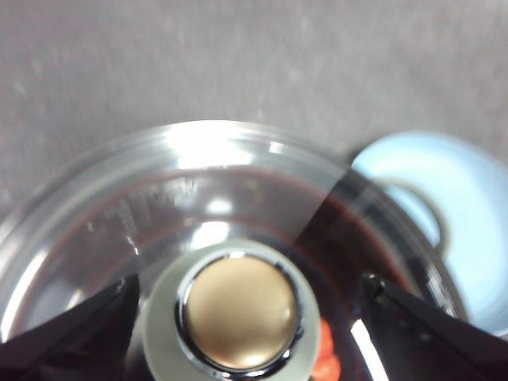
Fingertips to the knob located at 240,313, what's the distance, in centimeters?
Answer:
1.0 cm.
